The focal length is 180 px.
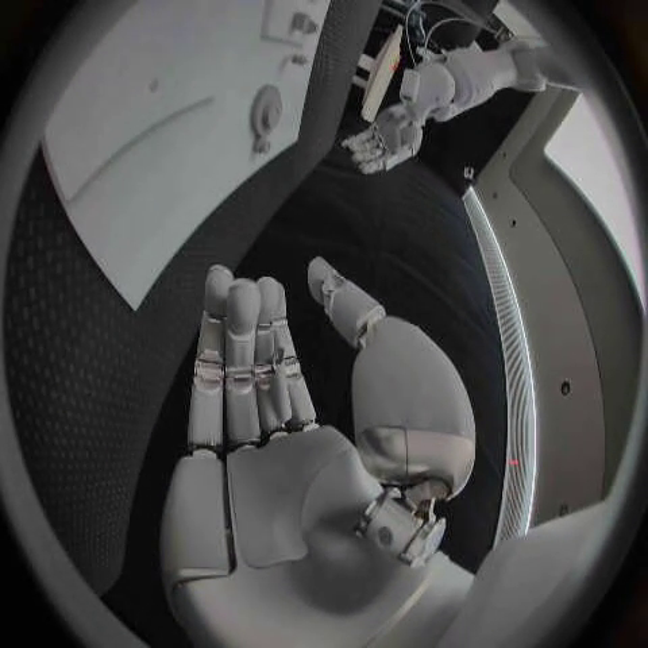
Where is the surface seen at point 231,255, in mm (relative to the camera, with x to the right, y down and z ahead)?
(-154, -94, 287)

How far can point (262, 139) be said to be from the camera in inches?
7.48

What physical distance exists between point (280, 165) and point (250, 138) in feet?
0.414

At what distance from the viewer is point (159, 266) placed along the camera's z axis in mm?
142

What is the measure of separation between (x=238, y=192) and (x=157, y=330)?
0.608 feet

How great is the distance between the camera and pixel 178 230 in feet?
0.482

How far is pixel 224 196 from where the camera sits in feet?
0.635

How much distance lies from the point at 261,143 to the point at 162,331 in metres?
0.244

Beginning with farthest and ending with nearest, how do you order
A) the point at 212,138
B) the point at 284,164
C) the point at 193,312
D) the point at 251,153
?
1. the point at 284,164
2. the point at 193,312
3. the point at 251,153
4. the point at 212,138

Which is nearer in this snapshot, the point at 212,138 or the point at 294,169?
the point at 212,138

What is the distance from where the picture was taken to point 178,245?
15.8cm

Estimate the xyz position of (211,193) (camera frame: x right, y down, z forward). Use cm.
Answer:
(-12.5, -12.0, 16.8)

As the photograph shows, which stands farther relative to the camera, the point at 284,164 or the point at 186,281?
the point at 284,164

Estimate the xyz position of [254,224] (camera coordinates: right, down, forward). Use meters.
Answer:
(-0.125, -0.152, 0.318)

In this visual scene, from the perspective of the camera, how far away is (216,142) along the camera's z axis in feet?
0.440

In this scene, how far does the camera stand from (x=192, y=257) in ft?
0.624

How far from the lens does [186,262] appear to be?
7.27 inches

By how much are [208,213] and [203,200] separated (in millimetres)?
21

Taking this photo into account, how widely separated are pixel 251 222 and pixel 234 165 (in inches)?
4.94

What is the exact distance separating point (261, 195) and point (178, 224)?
0.606 feet

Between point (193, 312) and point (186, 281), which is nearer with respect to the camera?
point (186, 281)

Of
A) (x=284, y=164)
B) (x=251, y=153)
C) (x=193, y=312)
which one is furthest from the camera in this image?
(x=284, y=164)

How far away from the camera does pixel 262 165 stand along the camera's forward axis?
0.239 meters
